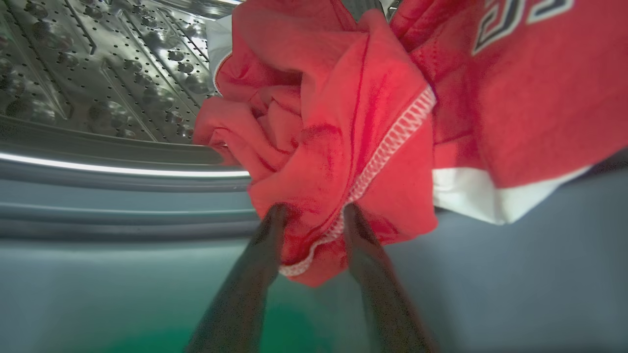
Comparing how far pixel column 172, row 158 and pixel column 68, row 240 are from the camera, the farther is pixel column 172, row 158.
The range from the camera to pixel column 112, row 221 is 11.4 cm.
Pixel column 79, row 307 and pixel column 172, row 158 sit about 8.1 cm from each other.
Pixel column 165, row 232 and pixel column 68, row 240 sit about 4.0 cm from each other.
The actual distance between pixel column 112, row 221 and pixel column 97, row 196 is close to 1.6 cm.
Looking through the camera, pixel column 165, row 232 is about 12.0 cm away.
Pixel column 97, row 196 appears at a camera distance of 11.6 cm.
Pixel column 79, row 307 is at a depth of 9.5 cm.
